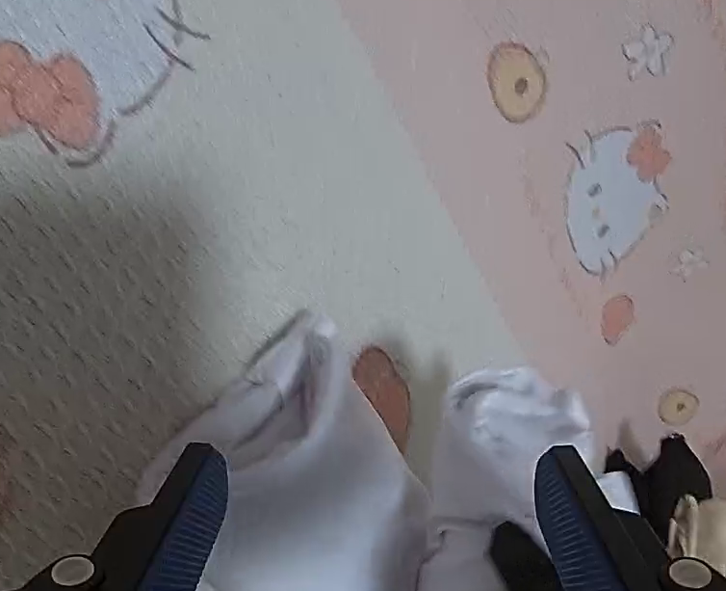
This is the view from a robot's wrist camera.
camera range to the spot at (437, 285) = 13.6 inches
camera range to the spot at (714, 293) = 26.4 inches
spatial distance the spot at (437, 285) to the spot at (98, 364) = 8.6 inches
the spot at (714, 293) to the spot at (139, 204) straight line = 28.3 inches
